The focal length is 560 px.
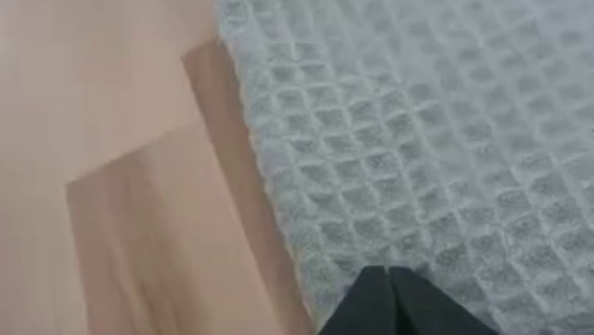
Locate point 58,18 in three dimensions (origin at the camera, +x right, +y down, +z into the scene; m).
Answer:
(-0.084, -0.053, 0.206)

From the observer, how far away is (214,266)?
0.13m

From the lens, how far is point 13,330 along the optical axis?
14.2 centimetres

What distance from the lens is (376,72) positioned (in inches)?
5.52

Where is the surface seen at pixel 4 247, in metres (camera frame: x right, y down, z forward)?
(-0.080, 0.022, 0.158)

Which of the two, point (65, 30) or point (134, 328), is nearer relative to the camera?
point (134, 328)

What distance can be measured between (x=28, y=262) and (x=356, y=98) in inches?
3.81

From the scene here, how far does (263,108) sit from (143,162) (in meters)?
0.04

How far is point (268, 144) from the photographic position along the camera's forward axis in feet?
0.45

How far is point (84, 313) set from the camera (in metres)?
0.14

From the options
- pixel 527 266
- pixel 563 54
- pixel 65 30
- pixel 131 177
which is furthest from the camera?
pixel 65 30

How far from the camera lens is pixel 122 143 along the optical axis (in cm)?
16.4

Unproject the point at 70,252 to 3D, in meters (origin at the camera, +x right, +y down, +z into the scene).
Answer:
(-0.059, 0.022, 0.149)

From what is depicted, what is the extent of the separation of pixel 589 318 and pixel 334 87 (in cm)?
7.8

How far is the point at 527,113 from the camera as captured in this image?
122 mm

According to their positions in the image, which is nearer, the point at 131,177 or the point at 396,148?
the point at 396,148

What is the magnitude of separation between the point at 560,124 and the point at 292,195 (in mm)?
61

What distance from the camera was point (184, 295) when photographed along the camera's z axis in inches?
5.21

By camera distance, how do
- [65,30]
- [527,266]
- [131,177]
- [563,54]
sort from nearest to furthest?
1. [527,266]
2. [563,54]
3. [131,177]
4. [65,30]

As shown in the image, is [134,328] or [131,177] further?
[131,177]

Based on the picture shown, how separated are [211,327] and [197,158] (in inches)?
1.85

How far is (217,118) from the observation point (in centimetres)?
15.8

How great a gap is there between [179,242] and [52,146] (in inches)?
2.33
